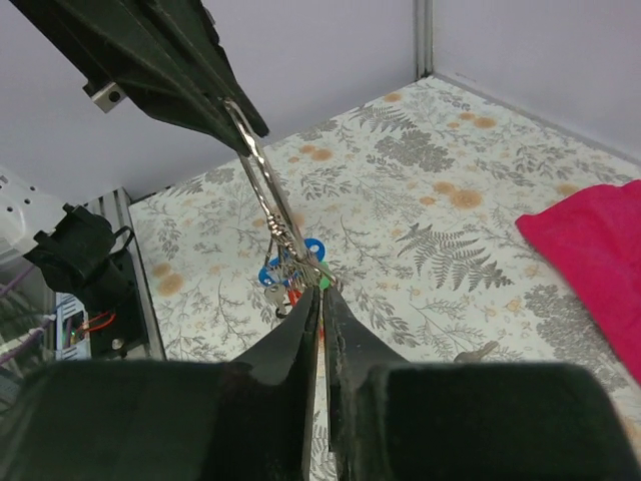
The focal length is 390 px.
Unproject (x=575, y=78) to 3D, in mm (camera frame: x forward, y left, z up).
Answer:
(626, -406, 269)

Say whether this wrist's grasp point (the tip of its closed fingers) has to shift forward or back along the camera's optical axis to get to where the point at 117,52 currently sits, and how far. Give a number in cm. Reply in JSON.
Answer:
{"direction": "forward", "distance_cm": 3.1}

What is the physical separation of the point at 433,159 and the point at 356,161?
132 millimetres

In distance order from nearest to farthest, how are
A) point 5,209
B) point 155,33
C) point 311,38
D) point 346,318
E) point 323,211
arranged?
point 346,318 < point 155,33 < point 5,209 < point 323,211 < point 311,38

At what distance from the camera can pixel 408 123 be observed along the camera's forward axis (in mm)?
755

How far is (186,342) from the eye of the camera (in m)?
0.491

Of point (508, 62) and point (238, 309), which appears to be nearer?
point (238, 309)

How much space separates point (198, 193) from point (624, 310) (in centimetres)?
64.5

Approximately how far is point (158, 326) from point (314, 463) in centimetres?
27.7

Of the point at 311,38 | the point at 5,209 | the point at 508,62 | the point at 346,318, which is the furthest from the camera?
the point at 311,38

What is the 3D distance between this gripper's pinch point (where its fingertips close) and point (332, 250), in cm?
40.9

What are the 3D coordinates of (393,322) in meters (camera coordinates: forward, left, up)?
(0.459, -0.081, -0.090)

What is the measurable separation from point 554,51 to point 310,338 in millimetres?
741

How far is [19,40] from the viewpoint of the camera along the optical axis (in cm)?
58.4

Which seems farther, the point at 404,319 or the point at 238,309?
the point at 238,309

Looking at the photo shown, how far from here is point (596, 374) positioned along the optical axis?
1.238 feet

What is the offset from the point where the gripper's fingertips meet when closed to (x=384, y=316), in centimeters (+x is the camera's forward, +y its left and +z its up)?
(31.7, -7.2, -6.6)

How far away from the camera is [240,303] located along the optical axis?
20.46 inches

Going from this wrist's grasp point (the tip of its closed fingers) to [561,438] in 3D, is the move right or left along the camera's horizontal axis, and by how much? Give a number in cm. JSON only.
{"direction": "right", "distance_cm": 1.9}

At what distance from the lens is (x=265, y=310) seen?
50.4cm

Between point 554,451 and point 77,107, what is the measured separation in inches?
32.09

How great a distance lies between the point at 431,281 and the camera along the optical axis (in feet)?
1.608

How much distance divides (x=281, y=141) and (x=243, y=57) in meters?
0.171

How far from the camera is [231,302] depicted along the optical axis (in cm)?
52.4

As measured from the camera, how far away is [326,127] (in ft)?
2.634

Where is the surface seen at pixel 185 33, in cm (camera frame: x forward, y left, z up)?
(16.2, 5.8, 8.8)

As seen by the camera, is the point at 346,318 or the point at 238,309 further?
the point at 238,309
